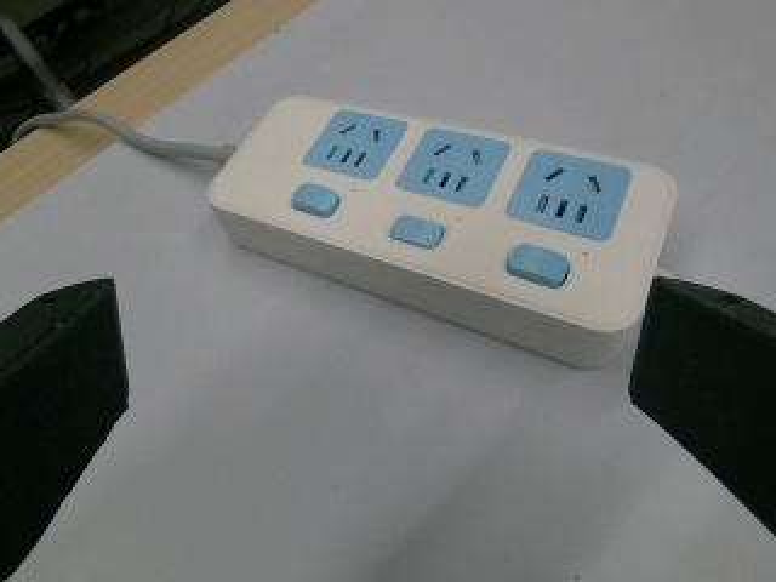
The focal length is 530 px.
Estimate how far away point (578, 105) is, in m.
0.244
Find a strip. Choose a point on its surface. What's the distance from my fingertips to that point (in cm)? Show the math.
Where the fingertips would meet: pixel (386, 300), depth ≈ 11.2 cm
Strip: pixel (449, 219), depth ≈ 18.6 cm
Forward = object depth − fingertip depth = 18.6 − 11.2 = 7.4 cm
Right of the fingertips ≈ 2.9 cm
Down from the fingertips ≈ -2.7 cm
Total distance = √(forward² + right² + down²) = √(7.4² + 2.9² + (-2.7)²) = 8.4 cm
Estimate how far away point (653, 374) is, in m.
0.090
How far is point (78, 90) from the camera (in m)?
1.492
